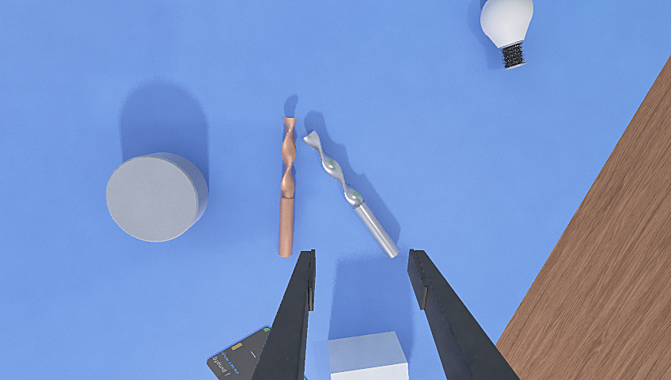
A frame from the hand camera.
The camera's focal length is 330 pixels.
Prompt: Which is the more faraway one, the bulb at pixel (507, 27) or the spot at pixel (120, 305)? Answer in JSON.
Response: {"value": "spot at pixel (120, 305)"}

Prompt: Are the camera and the cylinder at pixel (157, 196) less than 100 mm apart? Answer in JSON.
Response: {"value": false}

Prompt: What's the depth of the spot at pixel (290, 309) in this frame? Report lengths in millimetres. A rough figure will do. Answer in JSON.
Response: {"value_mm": 77}

Prompt: Please report the distance between the lens and the spot at pixel (42, 359). Report lengths in millimetres. A rough figure will do. Answer in JSON.
Response: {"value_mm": 233}

Prompt: What's the depth of the spot at pixel (551, 280) in this frame? Report lengths in millimetres. A rough figure will do. Answer in JSON.
Response: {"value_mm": 1054}

Prompt: closer one? the spot at pixel (131, 4) / the spot at pixel (565, 87)
Answer in JSON.
Response: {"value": "spot at pixel (131, 4)"}

Prompt: What's the depth to the spot at pixel (11, 60)? Report lengths in millimetres. A rough figure will do. Answer in JSON.
Response: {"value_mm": 194}

